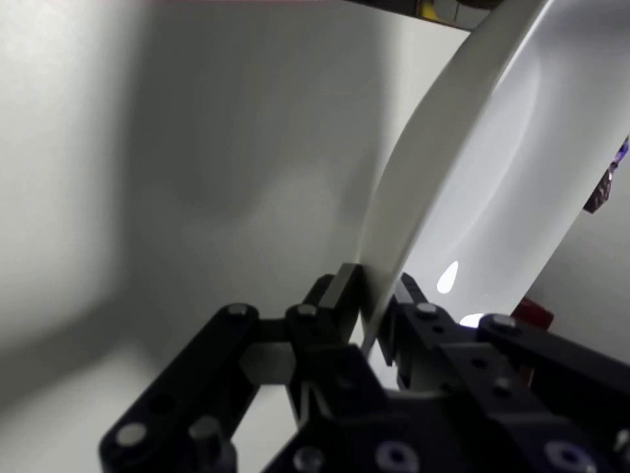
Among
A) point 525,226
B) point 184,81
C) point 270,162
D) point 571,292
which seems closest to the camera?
point 184,81

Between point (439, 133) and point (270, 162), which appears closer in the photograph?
point (439, 133)

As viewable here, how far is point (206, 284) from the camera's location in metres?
0.161

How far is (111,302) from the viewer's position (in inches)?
4.97

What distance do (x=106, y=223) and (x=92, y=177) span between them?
14 mm

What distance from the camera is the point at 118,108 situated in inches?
4.34

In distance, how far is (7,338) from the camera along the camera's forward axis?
0.333 ft

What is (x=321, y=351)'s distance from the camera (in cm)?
10.2

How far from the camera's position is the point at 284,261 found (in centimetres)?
20.4

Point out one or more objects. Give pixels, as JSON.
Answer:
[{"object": "plate", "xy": [504, 157]}]

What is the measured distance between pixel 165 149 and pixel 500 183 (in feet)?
0.583

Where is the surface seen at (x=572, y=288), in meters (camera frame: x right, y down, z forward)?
(0.805, 0.163, 1.506)

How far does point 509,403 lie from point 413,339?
37 mm

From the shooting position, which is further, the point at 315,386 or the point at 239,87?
the point at 239,87

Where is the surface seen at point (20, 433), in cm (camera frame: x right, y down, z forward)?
(-7.8, 5.2, 11.2)

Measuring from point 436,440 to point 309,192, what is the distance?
139 mm

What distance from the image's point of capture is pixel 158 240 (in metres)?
0.136

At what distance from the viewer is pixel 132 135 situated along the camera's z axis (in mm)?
117
